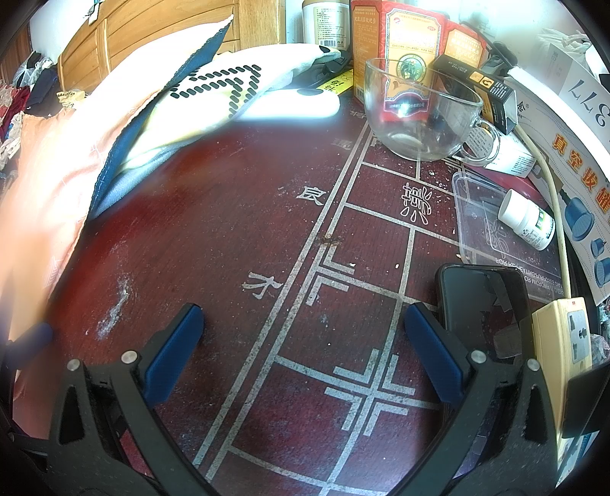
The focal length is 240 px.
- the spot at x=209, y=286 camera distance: 12 centimetres.
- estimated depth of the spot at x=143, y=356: 6 centimetres.
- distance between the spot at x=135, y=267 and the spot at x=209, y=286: 6 centimetres.
